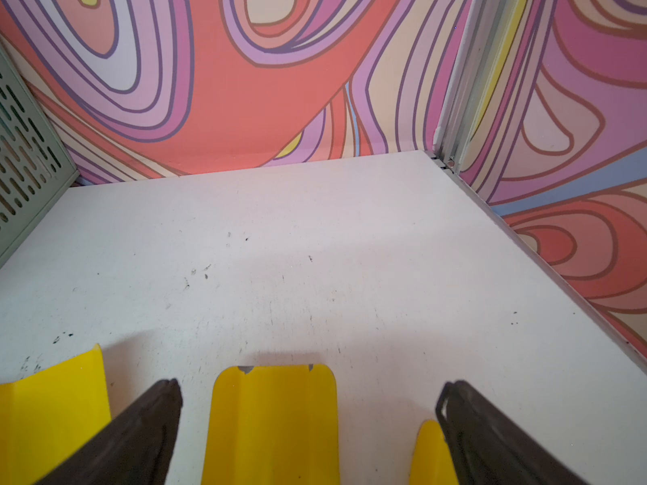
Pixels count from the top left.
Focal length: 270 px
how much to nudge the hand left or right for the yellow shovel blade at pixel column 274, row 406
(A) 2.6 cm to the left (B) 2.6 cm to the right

(A) 2.6 cm to the left

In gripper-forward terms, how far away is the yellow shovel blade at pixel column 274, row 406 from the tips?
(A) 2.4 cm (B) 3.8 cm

(B) 3.8 cm

